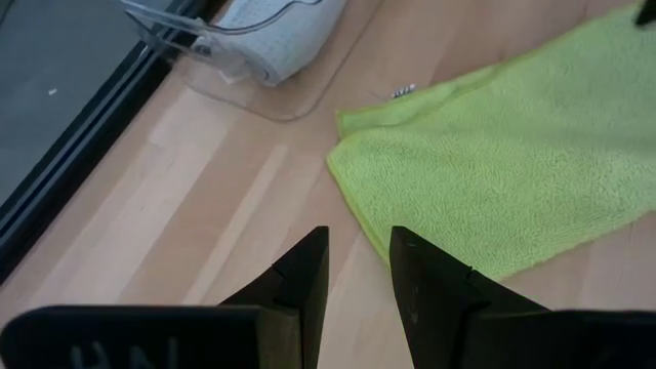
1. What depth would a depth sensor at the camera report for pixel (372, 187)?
Looking through the camera, pixel (372, 187) is about 25.0 cm away.
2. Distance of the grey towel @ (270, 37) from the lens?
By my estimate, the grey towel @ (270, 37) is 25.7 cm from the camera.
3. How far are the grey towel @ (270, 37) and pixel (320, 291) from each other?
Measured point to point, the grey towel @ (270, 37) and pixel (320, 291) are 23.1 cm apart.
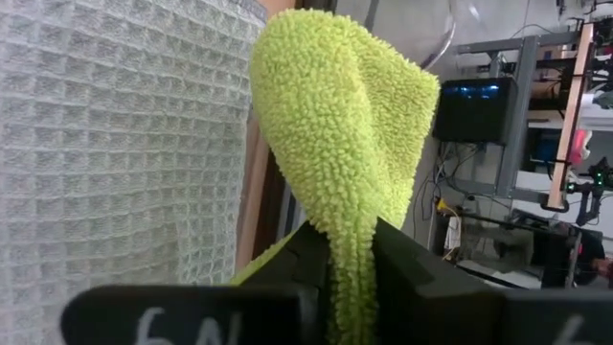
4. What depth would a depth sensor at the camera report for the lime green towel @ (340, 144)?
Looking through the camera, the lime green towel @ (340, 144) is about 8.6 cm away.
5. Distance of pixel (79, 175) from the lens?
By my estimate, pixel (79, 175) is 12.6 cm from the camera.
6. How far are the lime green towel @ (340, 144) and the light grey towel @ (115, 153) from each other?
Measured point to point, the lime green towel @ (340, 144) and the light grey towel @ (115, 153) are 10.4 cm apart.
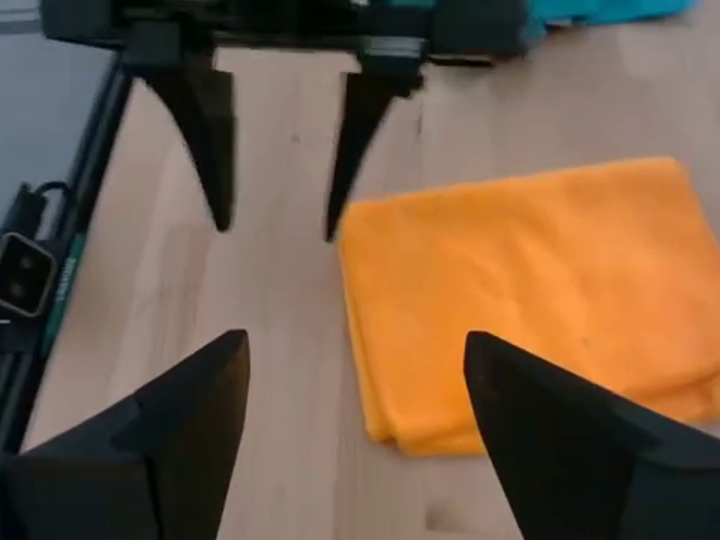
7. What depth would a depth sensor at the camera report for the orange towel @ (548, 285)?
Looking through the camera, the orange towel @ (548, 285) is about 28.7 cm away.
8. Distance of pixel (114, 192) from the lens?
By my estimate, pixel (114, 192) is 34.7 cm from the camera.
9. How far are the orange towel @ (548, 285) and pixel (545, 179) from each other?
Measured point to point, the orange towel @ (548, 285) and pixel (545, 179) are 6.8 cm apart.
